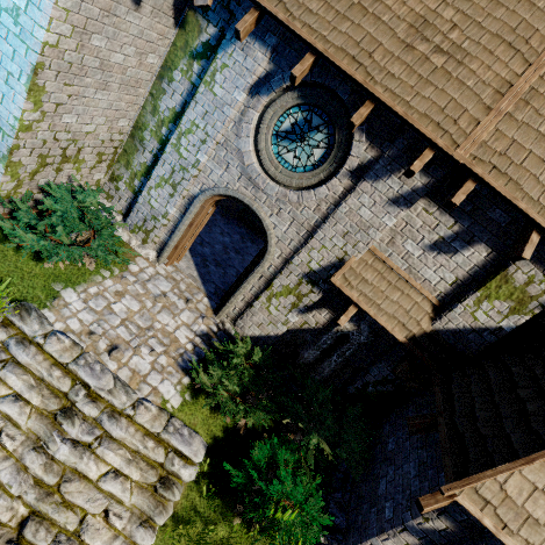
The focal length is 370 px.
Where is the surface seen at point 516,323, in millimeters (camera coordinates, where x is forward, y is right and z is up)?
(7302, 4403, -941)

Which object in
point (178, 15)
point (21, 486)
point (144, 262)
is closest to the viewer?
point (21, 486)

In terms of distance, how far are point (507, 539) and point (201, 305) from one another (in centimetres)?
690

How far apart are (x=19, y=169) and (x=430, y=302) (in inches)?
332

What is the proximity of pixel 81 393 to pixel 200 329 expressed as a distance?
9.94 feet

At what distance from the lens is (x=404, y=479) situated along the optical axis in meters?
6.75

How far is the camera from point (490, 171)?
256 inches

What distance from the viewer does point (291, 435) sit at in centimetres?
767

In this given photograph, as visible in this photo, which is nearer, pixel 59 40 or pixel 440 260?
pixel 59 40

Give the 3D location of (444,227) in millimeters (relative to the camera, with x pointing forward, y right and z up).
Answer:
(7342, 3163, 842)

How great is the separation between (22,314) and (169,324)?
9.65 ft

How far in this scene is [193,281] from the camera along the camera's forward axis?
978 cm

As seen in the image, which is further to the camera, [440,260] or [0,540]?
[440,260]

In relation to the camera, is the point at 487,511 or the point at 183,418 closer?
the point at 487,511

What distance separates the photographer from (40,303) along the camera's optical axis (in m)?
6.79

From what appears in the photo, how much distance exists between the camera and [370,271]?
7.82 meters

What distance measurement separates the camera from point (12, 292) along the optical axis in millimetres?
6640

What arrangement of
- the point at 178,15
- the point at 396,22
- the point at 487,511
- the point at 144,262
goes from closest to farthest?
1. the point at 487,511
2. the point at 396,22
3. the point at 178,15
4. the point at 144,262

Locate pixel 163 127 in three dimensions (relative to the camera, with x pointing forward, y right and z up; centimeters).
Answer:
(838, -255, 334)

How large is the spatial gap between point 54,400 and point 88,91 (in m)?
5.72

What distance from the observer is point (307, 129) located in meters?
7.65

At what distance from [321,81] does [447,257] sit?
13.4ft

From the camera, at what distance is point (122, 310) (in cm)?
777
